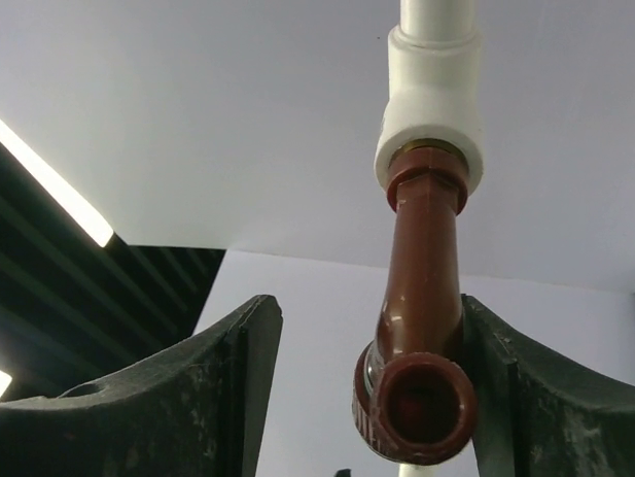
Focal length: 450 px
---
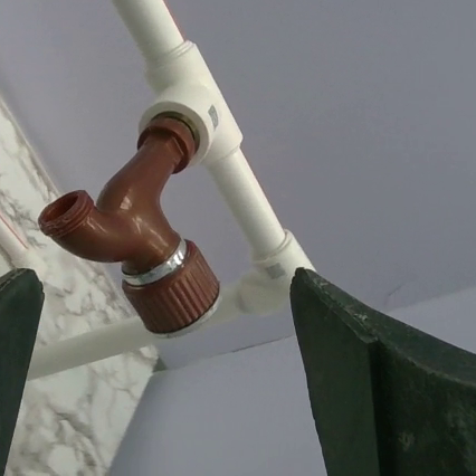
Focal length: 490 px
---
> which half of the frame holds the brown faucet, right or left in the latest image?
left
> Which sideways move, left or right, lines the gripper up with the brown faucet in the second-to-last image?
right
